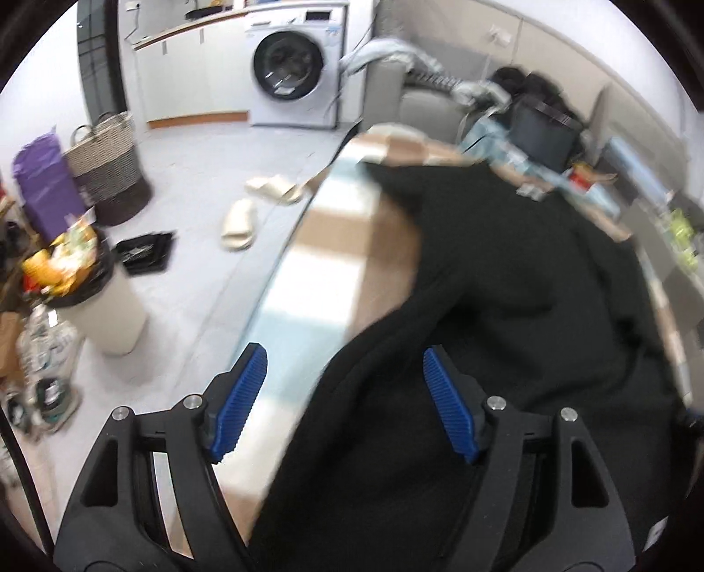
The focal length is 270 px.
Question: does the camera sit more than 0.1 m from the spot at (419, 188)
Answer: yep

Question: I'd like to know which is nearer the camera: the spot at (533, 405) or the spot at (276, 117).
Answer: the spot at (533, 405)

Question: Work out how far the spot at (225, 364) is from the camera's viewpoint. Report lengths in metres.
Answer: 0.705 m

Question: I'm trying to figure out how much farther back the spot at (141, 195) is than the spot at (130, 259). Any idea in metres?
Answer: 0.249 m

